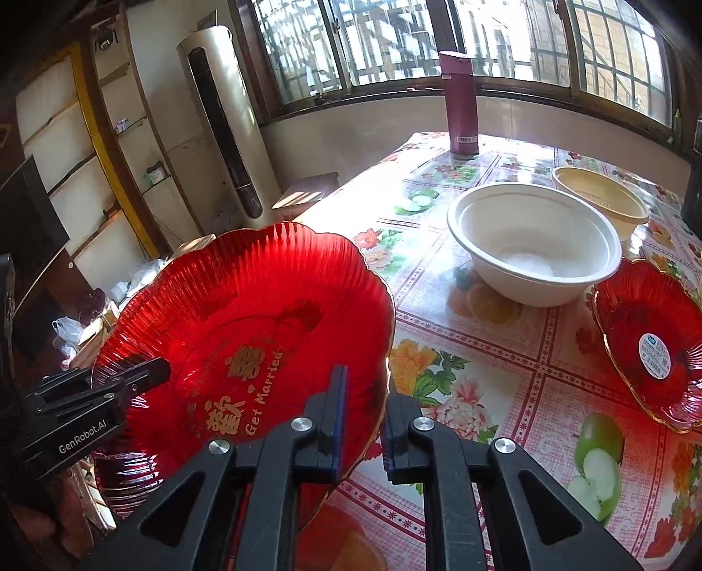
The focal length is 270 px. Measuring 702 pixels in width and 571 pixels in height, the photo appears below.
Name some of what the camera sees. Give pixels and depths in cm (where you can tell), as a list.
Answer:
- white bowl [533, 244]: 22.0 cm
- yellow bowl [601, 193]
- maroon flask [461, 103]: 38.4 cm
- smaller red plate [650, 338]

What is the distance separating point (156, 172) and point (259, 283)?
1.866m

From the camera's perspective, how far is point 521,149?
44.2 centimetres

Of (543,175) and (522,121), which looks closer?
(543,175)

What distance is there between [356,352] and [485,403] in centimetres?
8.6

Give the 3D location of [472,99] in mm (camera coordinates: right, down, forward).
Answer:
(220, -390, 374)

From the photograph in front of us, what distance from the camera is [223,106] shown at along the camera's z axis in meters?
1.201

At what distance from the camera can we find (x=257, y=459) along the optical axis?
65 millimetres

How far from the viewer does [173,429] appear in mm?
136

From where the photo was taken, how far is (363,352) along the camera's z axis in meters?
0.126

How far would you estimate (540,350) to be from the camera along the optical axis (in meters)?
0.155

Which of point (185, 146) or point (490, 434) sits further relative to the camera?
point (185, 146)

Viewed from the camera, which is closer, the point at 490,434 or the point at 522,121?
the point at 490,434

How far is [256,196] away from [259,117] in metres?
0.637

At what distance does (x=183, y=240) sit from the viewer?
5.326 feet

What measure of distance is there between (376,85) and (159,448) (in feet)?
5.594

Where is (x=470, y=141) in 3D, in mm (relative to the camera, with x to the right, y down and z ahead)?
(224, -320, 434)

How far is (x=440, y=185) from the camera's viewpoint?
36.0cm
